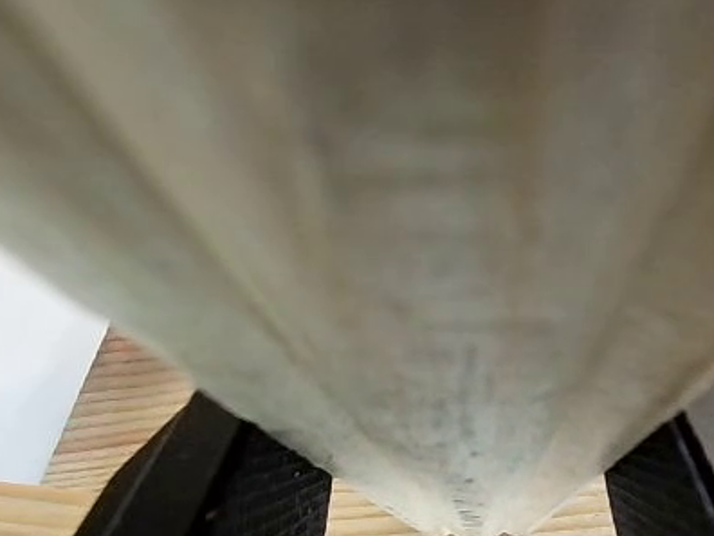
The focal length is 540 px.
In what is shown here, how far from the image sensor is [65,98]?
4.1cm

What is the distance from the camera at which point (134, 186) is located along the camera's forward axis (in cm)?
4.4

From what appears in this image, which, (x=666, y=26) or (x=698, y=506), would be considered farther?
(x=698, y=506)

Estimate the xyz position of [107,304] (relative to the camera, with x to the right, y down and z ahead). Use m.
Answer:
(-0.022, 0.003, 0.055)

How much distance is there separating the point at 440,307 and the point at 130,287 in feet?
0.089

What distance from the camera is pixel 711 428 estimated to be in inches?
2.23

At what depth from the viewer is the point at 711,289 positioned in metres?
0.043

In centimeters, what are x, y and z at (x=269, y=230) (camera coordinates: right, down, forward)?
(-0.7, -0.3, 4.5)

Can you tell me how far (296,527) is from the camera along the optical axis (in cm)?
7.7

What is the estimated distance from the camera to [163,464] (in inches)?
2.58

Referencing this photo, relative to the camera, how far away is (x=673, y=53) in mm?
32

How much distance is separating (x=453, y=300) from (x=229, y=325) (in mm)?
22

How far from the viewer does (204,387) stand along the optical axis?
2.54 inches

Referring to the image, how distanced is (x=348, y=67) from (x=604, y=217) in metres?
0.021

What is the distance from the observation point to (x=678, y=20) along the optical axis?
0.031 metres

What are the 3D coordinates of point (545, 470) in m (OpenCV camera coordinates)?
(0.024, 0.026, 0.067)
